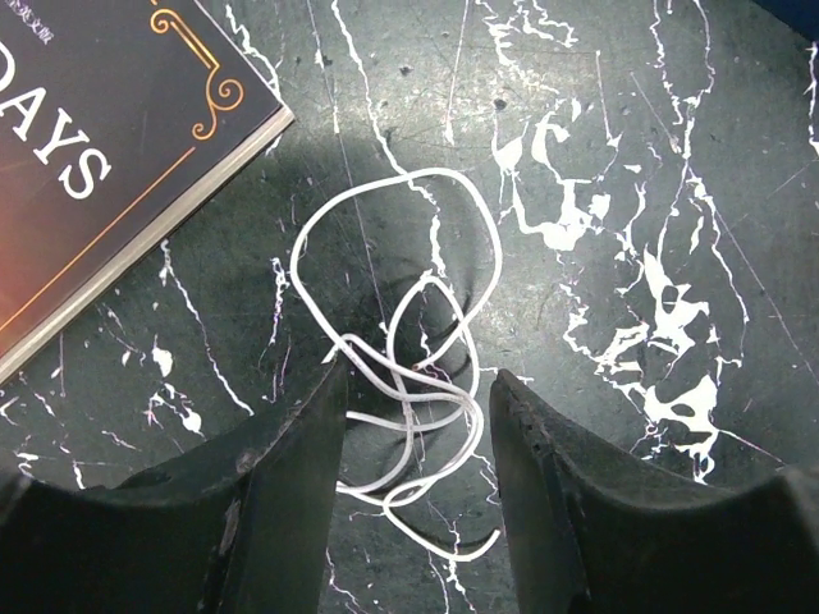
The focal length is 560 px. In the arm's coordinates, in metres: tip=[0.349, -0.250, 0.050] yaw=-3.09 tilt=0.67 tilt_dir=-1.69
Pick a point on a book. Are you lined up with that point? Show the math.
Book: pixel (83, 109)
Where the gripper would land, going straight down: (402, 345)
Offset right in the image ≈ -0.082 m
Offset up in the image ≈ 0.070 m
Image right, in the arm's axes = (cos(yaw), sin(yaw)) = (cos(-3.09), sin(-3.09)) = (-0.999, -0.052)
Image up, in the arm's axes = (-sin(yaw), cos(yaw)) = (0.052, -0.999)
Move = offset right × image right + offset up × image up = -0.082 × (-0.999, -0.052) + 0.070 × (0.052, -0.999) = (0.086, -0.066) m
New position = tip + move = (0.349, -0.250) + (0.086, -0.066) = (0.435, -0.316) m
Length of the move = √(0.086² + (-0.066)²) = 0.108 m
Lined up (within 0.02 m)? 0.108 ≥ 0.02, so no
